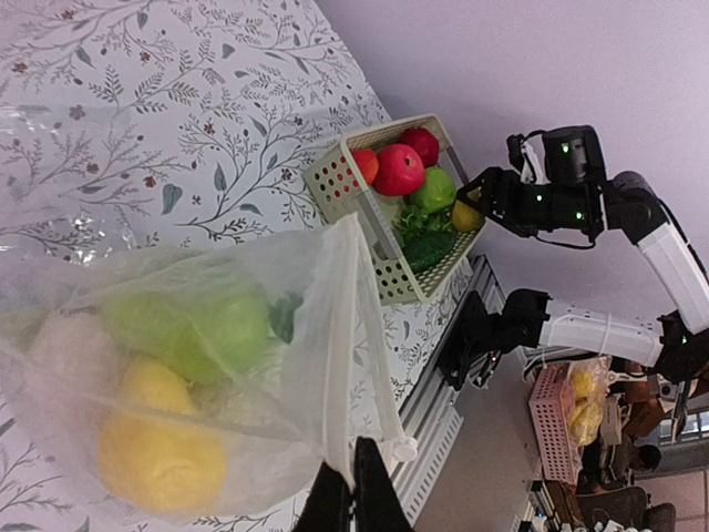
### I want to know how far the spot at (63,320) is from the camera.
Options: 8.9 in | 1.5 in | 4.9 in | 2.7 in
8.9 in

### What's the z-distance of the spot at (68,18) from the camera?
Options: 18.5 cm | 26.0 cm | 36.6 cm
26.0 cm

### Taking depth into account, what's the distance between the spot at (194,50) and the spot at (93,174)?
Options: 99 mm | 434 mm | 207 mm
207 mm

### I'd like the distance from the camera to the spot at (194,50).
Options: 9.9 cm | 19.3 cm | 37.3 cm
37.3 cm

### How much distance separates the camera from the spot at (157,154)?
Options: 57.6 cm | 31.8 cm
31.8 cm

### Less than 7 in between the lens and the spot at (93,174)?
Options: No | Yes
No

